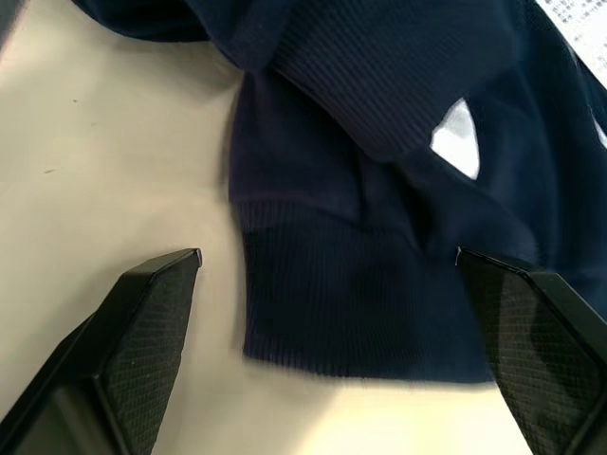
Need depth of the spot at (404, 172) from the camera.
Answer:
Looks like 4.2 in.
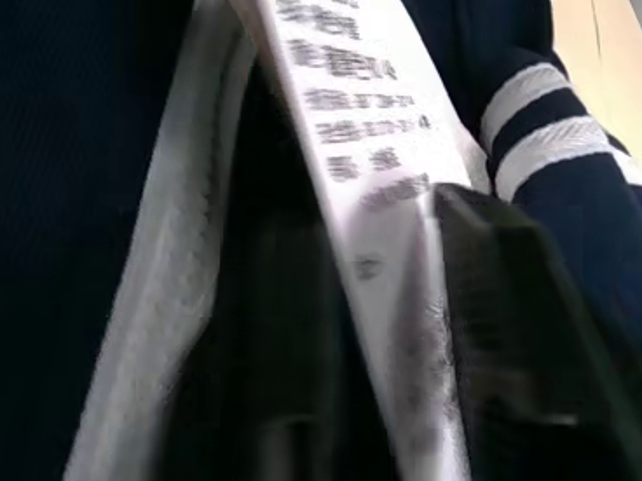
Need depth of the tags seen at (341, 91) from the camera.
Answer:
Looks like 3.3 in.
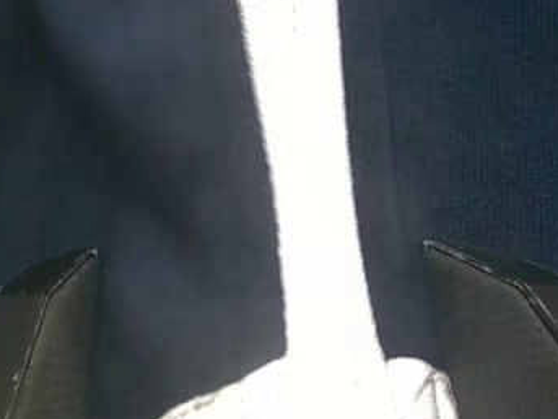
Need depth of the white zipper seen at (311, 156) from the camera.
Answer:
Looks like 4.0 in.
